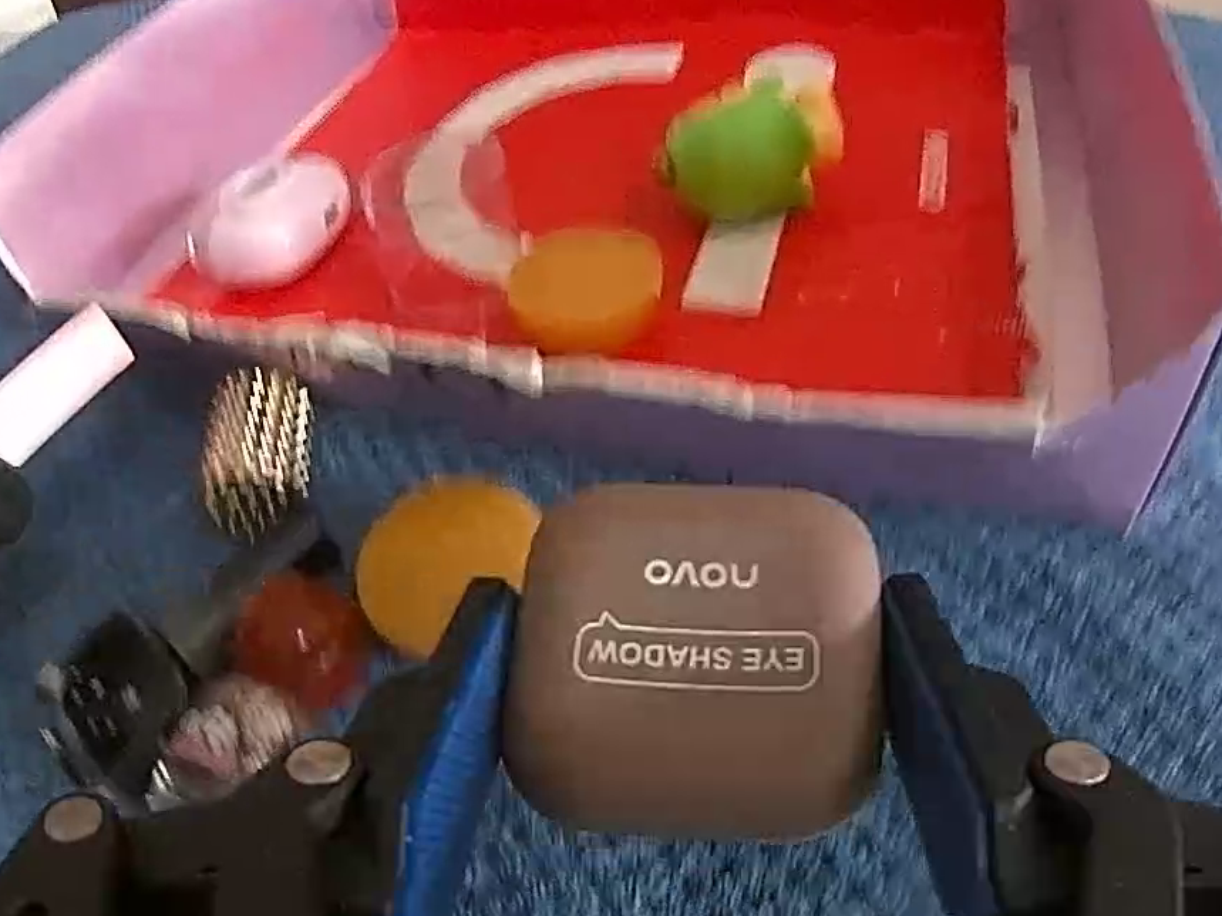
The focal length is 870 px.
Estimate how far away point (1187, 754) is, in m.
0.127
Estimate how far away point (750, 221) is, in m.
0.235
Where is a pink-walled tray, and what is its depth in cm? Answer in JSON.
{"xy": [1147, 59], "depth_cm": 17.7}
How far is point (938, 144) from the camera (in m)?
0.252
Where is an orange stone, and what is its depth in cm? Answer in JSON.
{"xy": [443, 556], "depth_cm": 15.2}
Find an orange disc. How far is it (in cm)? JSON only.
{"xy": [585, 286], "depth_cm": 19.9}
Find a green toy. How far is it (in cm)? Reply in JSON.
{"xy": [741, 158], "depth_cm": 21.5}
